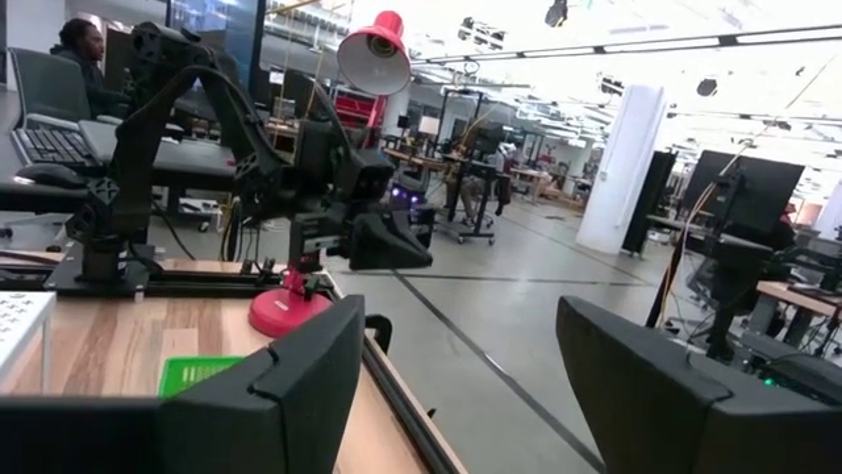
* **forward gap from the gripper tips along the tool axis to the white perforated board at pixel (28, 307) (metres):** 0.23
* **the white perforated board left-right relation to gripper:** left
